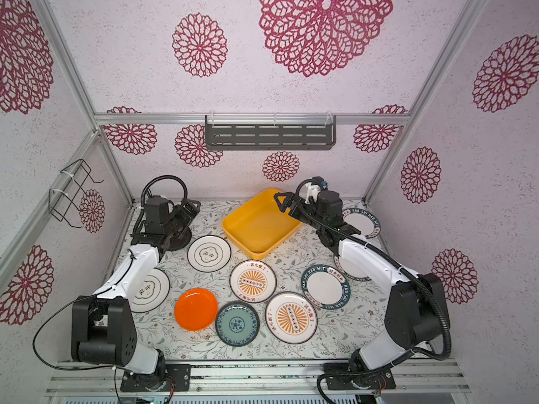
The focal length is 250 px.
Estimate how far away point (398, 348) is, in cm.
51.9
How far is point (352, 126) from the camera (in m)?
1.008
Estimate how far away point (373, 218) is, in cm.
115.0
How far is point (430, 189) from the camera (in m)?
0.897
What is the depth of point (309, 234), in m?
1.116
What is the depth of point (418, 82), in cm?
87.2
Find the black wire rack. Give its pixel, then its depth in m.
(63, 202), 0.768 m
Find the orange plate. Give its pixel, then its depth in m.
(197, 309), 0.875 m
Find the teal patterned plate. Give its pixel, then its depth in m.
(237, 323), 0.858 m
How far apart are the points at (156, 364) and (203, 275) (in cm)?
37.4
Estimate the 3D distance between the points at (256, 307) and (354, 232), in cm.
44.4
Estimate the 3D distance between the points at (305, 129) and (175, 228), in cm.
62.1
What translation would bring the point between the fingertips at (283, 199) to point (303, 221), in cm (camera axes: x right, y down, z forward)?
4.6, 7.7, -9.0
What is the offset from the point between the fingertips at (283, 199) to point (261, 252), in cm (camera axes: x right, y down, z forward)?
-6.7, 19.5, 10.3
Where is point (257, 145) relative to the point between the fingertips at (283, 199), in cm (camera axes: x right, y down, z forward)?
-8.3, -21.5, 9.9
